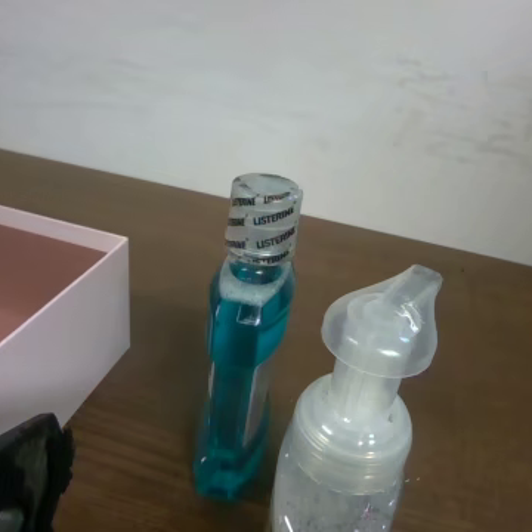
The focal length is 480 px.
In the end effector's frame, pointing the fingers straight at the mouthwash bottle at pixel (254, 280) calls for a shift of 18 millimeters to the left and 22 millimeters down.
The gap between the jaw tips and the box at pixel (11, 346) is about 179 millimeters.
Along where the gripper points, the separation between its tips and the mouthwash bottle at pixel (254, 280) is 116 millimeters.
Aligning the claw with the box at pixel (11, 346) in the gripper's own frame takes 130 millimeters to the left and 54 millimeters down.
